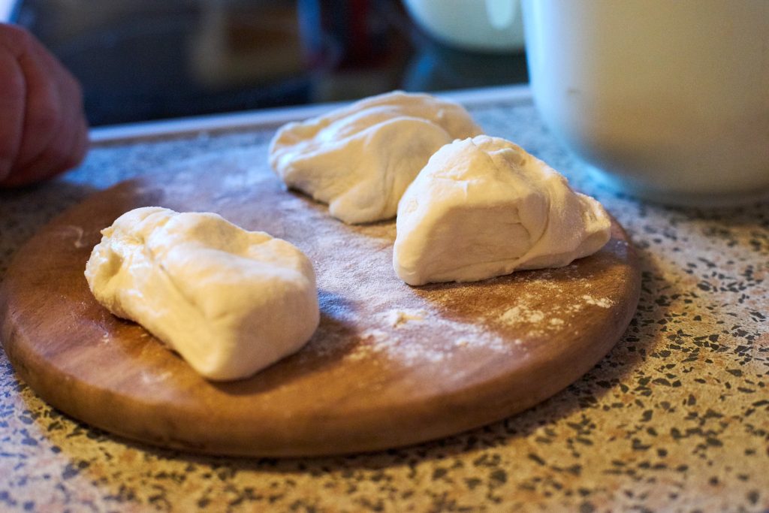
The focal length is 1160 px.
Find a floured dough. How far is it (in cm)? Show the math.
Location: (205, 288)
Edge pixels: (94, 248), (316, 327)
Size in pixels = √((316 − 94)² + (327 − 248)²) = 236 px
Real size ≈ 11.0 cm
Distance from the camera = focal length × real size / size in pixels = 1160 × 11.0 / 236 = 54.1 cm
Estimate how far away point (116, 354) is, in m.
0.559
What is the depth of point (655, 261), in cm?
68.0
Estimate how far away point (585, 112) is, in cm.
69.5
